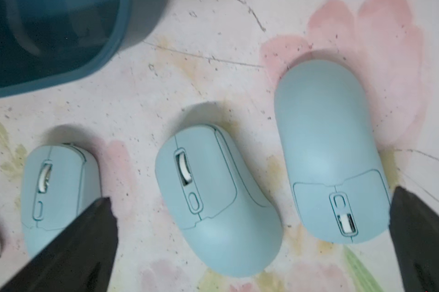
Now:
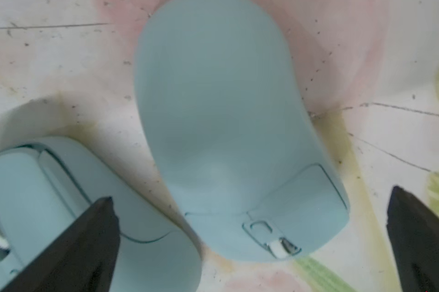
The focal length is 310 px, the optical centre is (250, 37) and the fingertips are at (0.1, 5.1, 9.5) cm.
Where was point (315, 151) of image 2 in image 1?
[377, 163]
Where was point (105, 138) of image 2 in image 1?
[242, 134]
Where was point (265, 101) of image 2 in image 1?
[352, 126]
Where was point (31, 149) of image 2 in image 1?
[211, 127]
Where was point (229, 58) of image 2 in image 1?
[334, 99]
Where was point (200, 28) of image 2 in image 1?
[320, 80]
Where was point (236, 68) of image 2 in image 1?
[338, 105]
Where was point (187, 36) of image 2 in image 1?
[312, 83]
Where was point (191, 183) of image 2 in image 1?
[304, 162]
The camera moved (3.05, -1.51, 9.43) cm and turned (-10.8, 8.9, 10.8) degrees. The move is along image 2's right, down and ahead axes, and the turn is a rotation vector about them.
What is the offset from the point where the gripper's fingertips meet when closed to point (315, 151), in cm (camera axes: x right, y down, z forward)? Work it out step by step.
Same point in image 1: (377, 163)
Lens distortion: small, but non-square pixels can throw off triangulation
Depth by eye: about 10.2 cm
Right of the camera: about 2.1 cm
Down from the camera: about 3.5 cm
Offset = (right, down, depth) - fingertips = (2.1, 3.5, 10.2) - (0.1, 5.1, 9.5) = (2.0, -1.6, 0.7) cm
Between the fingers? maybe
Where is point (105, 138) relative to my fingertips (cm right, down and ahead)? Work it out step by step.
Same point in image 1: (242, 134)
Lens distortion: small
Corrected for the turn = (242, 134) rotated by (10.8, -8.9, -10.8) degrees = (207, 78)
Disparity in x = 207 - 105 = 102 px
Pixels from centre = 207 - 250 = -43 px
Depth = (focal length * move right - pixels from centre * move ahead) / disparity = (310 * 3.05 - (-43) * 9.43) / 102 = (945.5 - (-405.49)) / 102 = 1350.99 / 102 = 13.2 cm
Right of the camera: about -6.2 cm
Down from the camera: about 4.0 cm
Offset = (right, down, depth) - fingertips = (-6.2, 4.0, 13.2) - (0.1, 5.1, 9.5) = (-6.3, -1.1, 3.7) cm
Between the fingers? no
